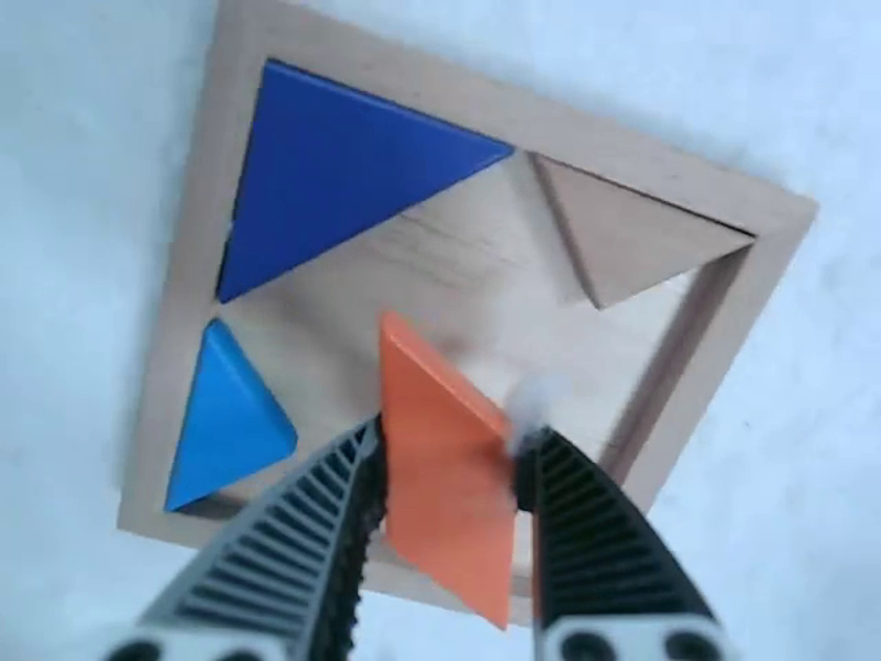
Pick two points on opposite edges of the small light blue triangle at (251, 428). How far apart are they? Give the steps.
Actual size: about 2.5 cm
Endpoints: (186, 413), (297, 439)
Size in the image = sqrt((297 - 186)^2 + (439 - 413)^2) = 114 px
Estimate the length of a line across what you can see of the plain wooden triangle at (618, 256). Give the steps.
Actual size: about 2.5 cm
Endpoints: (599, 307), (641, 195)
Size in the image = sqrt((641 - 599)^2 + (307 - 195)^2) = 120 px
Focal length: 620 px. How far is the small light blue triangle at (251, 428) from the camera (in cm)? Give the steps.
Distance from the camera = focal length * actual size / size in the image = 620 * 2.5 / 114 = 13.6 cm
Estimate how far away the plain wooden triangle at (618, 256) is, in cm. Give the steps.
Distance from the camera = focal length * actual size / size in the image = 620 * 2.5 / 120 = 12.9 cm
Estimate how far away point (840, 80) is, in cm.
12.9
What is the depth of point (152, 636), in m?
0.074
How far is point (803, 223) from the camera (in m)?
0.130
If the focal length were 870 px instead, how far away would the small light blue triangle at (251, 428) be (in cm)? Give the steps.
Distance from the camera = focal length * actual size / size in the image = 870 * 2.5 / 114 = 19.1 cm
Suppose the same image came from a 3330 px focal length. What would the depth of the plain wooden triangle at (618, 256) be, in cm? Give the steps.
Distance from the camera = focal length * actual size / size in the image = 3330 * 2.5 / 120 = 69.4 cm
